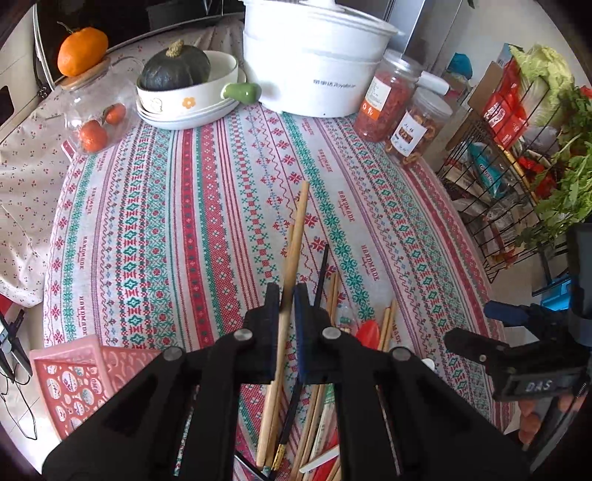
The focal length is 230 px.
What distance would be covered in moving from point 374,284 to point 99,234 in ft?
0.985

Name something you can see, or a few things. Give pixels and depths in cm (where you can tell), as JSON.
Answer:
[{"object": "white pot", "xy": [315, 63], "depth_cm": 22.1}, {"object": "wooden chopstick", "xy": [294, 244]}, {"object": "dark squash", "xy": [185, 85], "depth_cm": 22.1}, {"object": "pink perforated utensil basket", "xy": [74, 374]}]

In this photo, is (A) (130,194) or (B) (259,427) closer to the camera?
(B) (259,427)

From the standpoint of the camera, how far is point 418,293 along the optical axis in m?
0.213

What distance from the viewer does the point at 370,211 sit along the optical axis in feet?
0.835

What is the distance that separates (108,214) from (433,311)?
1.259 feet

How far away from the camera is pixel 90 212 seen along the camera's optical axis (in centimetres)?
19.8

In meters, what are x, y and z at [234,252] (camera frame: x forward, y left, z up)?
(0.209, 0.048, -0.018)

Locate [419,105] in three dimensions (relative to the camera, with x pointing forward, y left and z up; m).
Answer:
(0.217, -0.168, 0.160)

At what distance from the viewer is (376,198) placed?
0.266 meters

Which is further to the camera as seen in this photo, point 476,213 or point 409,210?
point 476,213

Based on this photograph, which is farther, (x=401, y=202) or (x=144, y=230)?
(x=401, y=202)

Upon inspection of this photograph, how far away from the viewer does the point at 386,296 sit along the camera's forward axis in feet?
0.684

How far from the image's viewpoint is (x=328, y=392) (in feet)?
0.516

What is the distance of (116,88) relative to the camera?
21.0 cm

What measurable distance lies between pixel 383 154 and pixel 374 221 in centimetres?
12.8

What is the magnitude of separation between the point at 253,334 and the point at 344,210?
0.660ft

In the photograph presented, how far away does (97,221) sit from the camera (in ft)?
0.643
